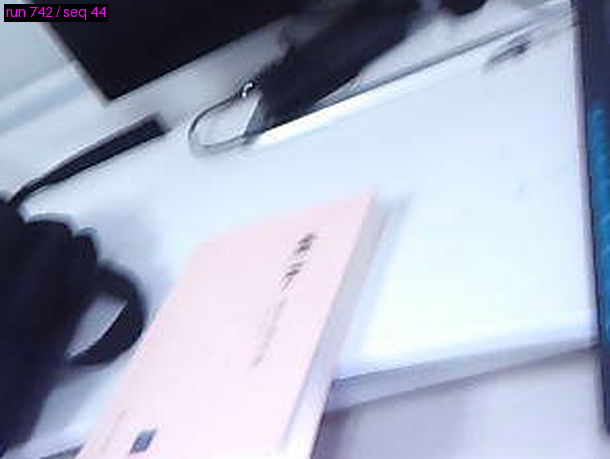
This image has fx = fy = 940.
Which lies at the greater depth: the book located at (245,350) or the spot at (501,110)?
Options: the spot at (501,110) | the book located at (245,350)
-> the spot at (501,110)
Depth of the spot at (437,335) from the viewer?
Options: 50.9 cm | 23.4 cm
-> 50.9 cm
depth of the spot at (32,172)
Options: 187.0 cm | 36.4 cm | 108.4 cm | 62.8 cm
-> 108.4 cm
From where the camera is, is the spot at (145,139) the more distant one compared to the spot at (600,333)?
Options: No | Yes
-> Yes
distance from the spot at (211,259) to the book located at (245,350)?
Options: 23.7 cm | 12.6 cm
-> 12.6 cm
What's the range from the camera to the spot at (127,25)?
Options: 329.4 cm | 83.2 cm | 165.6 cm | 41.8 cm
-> 83.2 cm
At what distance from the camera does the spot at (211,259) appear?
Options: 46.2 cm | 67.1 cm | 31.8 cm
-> 67.1 cm
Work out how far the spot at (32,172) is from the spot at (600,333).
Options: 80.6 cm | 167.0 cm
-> 80.6 cm
